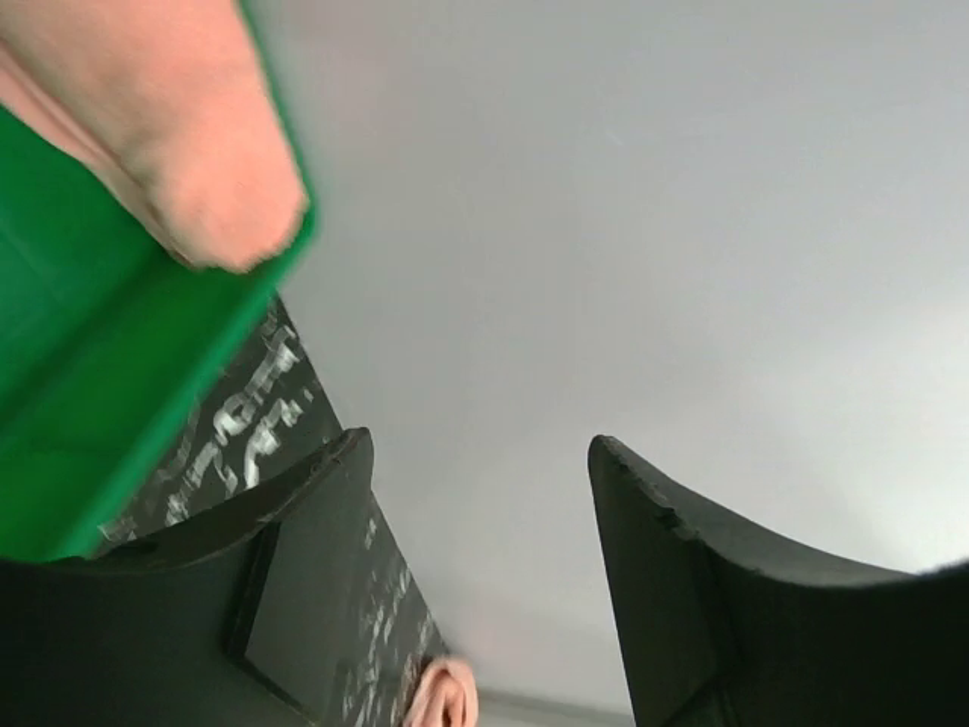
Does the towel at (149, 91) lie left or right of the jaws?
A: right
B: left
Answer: B: left
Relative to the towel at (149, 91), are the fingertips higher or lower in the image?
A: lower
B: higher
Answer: A: lower
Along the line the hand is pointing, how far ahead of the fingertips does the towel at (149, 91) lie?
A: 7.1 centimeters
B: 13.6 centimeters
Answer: B: 13.6 centimeters
